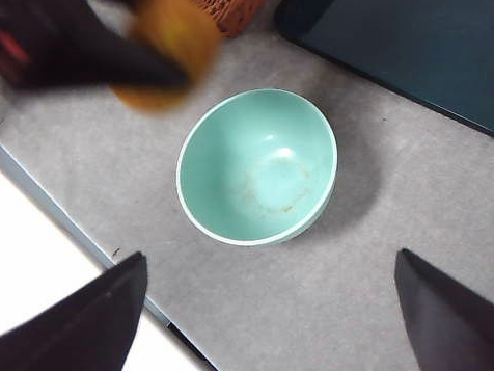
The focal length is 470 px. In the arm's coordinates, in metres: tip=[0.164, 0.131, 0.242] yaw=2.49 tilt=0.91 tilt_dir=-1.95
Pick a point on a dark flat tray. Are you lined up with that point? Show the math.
Dark flat tray: at (449, 21)
Going straight down, the gripper lands at: (378, 351)
Offset right in the image ~ 0.084 m
Offset up in the image ~ 0.250 m
Image right, in the arm's axes = (cos(yaw), sin(yaw)) = (cos(2.49), sin(2.49)) = (-0.795, 0.606)
Image up, in the arm's axes = (-sin(yaw), cos(yaw)) = (-0.606, -0.795)
Move = offset right * image right + offset up * image up = 0.084 * (-0.795, 0.606) + 0.250 * (-0.606, -0.795) = (-0.218, -0.148) m
Goal = tip + move = (0.164, 0.131) + (-0.218, -0.148) = (-0.054, -0.017) m
Length of the move = sqrt((-0.218)**2 + (-0.148)**2) = 0.263 m
Lined up (within 0.02 m)? 0.263 >= 0.02, so no
